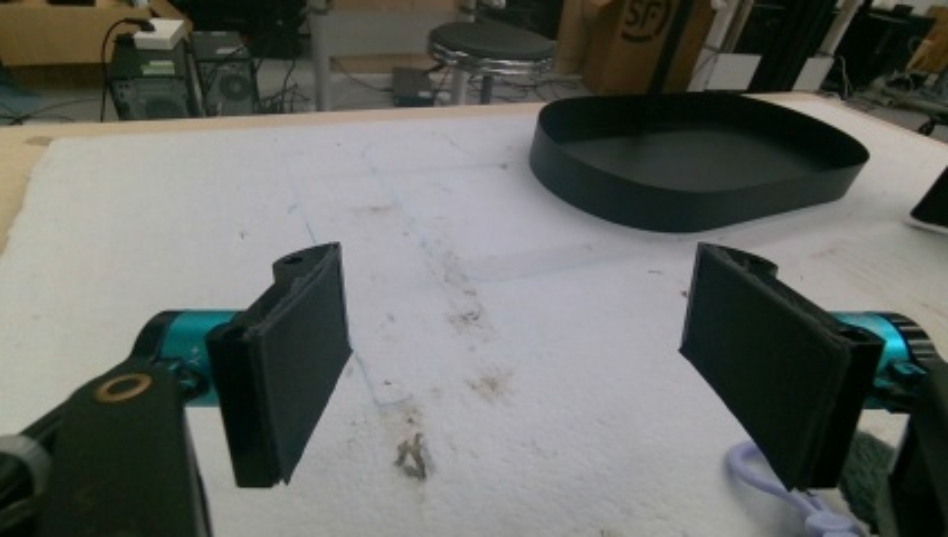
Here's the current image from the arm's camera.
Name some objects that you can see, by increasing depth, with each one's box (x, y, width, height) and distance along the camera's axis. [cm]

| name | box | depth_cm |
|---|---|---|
| black oval tray | [530, 94, 340, 139] | 39.3 |
| black round stool | [429, 20, 125, 85] | 109.3 |
| computer tower | [107, 38, 90, 83] | 116.6 |
| white power adapter | [132, 18, 54, 31] | 132.4 |
| computer tower | [192, 31, 67, 85] | 139.5 |
| cardboard box | [584, 0, 129, 94] | 243.0 |
| computer tower | [825, 9, 110, 81] | 322.3 |

